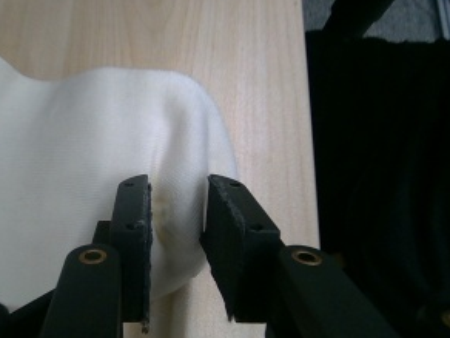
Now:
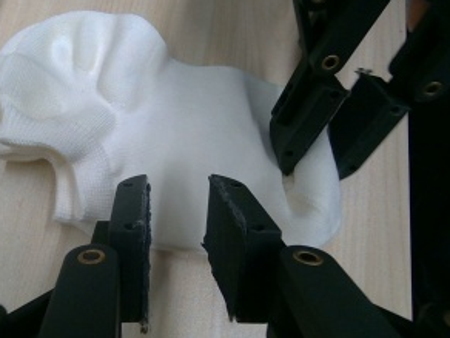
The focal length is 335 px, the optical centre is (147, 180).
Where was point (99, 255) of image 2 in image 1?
on the gripper
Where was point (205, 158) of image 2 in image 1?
[61, 191]
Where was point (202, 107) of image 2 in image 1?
[55, 130]
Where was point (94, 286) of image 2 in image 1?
on the gripper
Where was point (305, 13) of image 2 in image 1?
moved
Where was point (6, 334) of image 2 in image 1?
on the gripper
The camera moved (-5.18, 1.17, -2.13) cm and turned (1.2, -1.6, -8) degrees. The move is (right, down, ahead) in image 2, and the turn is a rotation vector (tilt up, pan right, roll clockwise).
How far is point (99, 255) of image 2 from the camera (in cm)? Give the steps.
In image 1: it moves with the camera, so can't triangulate
Depth: about 6.9 cm
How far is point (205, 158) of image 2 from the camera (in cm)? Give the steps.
In image 1: (61, 191)
Lens distortion: small
Corrected for the turn = (61, 191) rotated by (-1.2, 1.6, 8) degrees = (70, 187)
Shift in x = 70 - 205 = -135 px
Pixels from centre = 70 - 147 = -77 px
Depth = (focal length * move right - pixels from centre * move ahead) / shift = (335 * (-5.18) - (-77) * (-2.13)) / (-135) = (-1735.3 - 164.01) / (-135) = -1899.31 / (-135) = 14.1 cm
